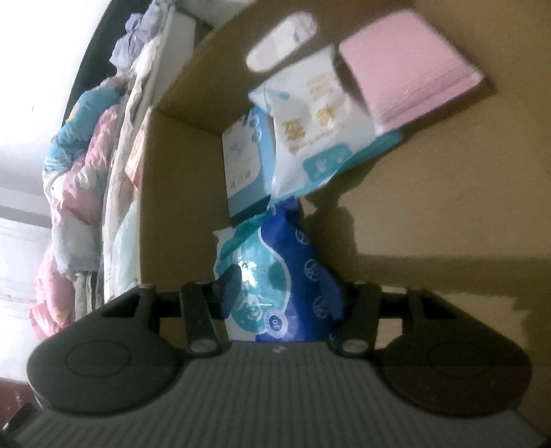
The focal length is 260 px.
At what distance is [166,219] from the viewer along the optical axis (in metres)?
0.190

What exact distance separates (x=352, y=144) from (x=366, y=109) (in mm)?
29

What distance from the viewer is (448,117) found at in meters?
0.146

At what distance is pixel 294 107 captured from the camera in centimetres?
18.9

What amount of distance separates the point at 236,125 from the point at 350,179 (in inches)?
5.62

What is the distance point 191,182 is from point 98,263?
68.0 cm

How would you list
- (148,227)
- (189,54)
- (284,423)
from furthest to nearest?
(189,54)
(148,227)
(284,423)

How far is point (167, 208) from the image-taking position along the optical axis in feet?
0.642

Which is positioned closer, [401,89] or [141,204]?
[401,89]

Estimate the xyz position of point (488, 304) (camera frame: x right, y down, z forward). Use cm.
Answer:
(12.9, 5.7, 11.3)

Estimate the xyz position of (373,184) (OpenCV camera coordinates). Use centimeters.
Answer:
(6.9, -2.1, 18.2)

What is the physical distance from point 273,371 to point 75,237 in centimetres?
85.3

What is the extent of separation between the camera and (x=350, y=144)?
0.168 metres

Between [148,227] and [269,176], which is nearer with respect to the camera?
[148,227]

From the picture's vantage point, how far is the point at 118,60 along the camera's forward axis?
4.051ft

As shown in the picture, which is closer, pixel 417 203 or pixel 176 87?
pixel 417 203

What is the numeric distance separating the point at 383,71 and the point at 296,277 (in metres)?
0.155

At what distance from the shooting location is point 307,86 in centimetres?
18.7

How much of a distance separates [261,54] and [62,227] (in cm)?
80.3

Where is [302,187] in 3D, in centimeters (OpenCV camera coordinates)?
(1.7, -1.8, 18.9)

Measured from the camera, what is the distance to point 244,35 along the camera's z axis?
0.590ft

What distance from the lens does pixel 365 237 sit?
18.0 cm

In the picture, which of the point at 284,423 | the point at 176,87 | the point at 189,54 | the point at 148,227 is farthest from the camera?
the point at 189,54
